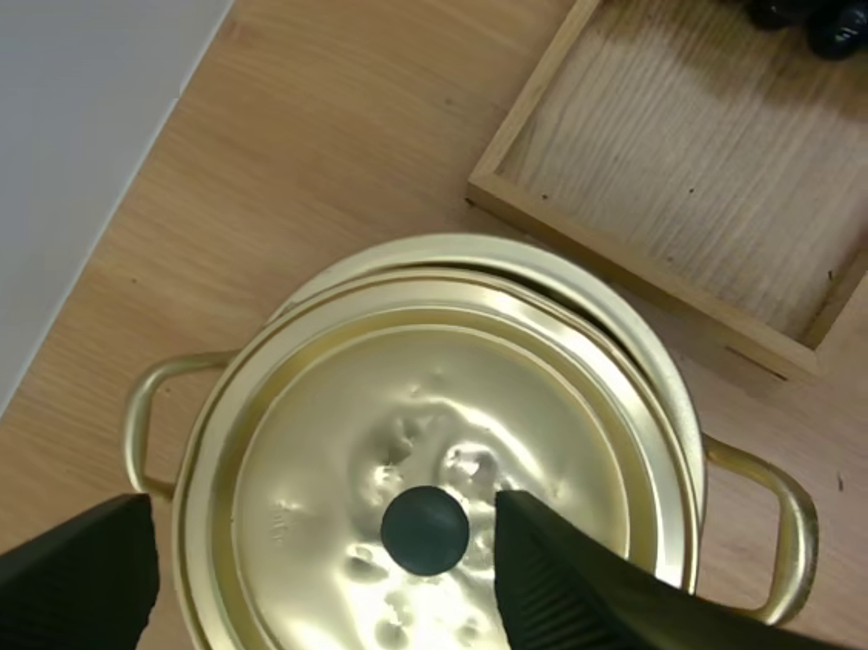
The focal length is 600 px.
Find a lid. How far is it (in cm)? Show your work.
Position in the image: (415, 392)
Edge pixels: (178, 504), (688, 500)
Span in the image = sqrt((688 - 178)**2 + (504 - 500)**2) = 510 px
Physical span ~ 16.8 cm
Distance from the camera = focal length * physical span / span in the image = 600 * 16.8 / 510 = 19.8 cm
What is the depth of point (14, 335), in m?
0.275
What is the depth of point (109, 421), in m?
0.290
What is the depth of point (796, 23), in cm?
24.8
